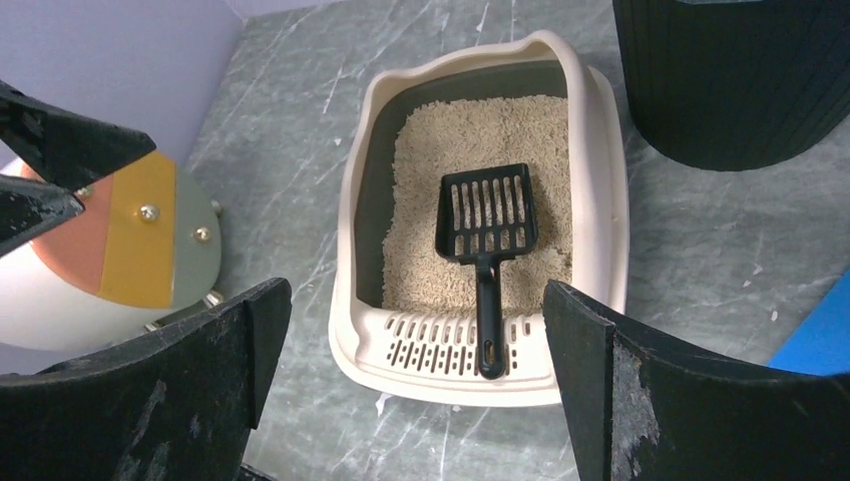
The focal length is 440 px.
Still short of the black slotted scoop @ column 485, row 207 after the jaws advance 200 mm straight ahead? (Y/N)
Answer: Y
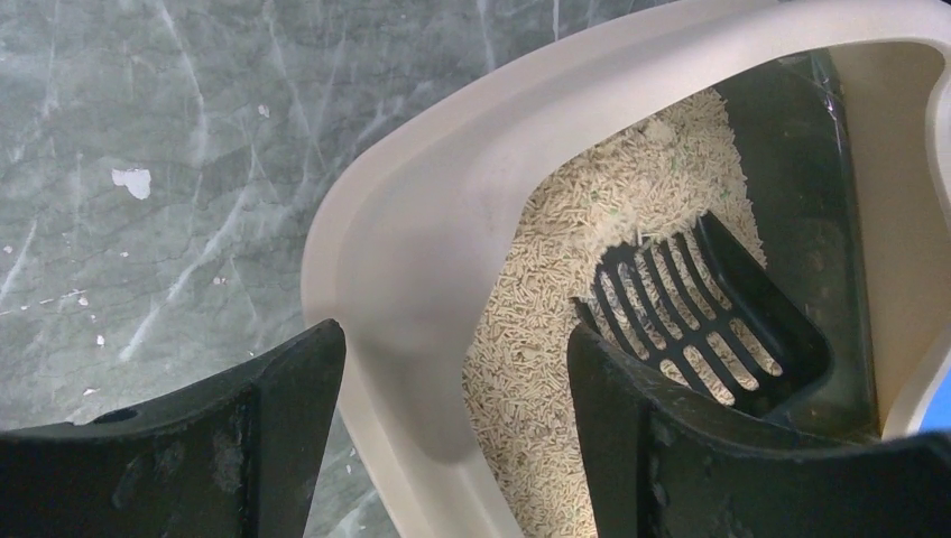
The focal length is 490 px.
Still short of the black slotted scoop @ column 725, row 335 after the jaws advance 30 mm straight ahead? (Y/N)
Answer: Y
